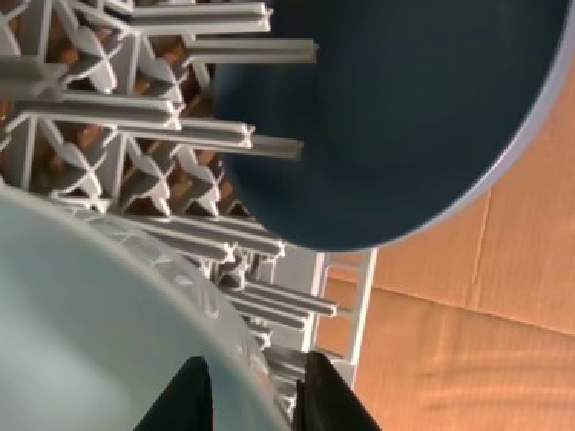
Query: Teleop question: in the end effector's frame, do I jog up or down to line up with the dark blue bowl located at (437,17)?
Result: It's up.
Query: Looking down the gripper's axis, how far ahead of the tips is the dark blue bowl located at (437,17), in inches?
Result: Roughly 7 inches ahead of the tips.
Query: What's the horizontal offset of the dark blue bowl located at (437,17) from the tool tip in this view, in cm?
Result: Around 9 centimeters right.
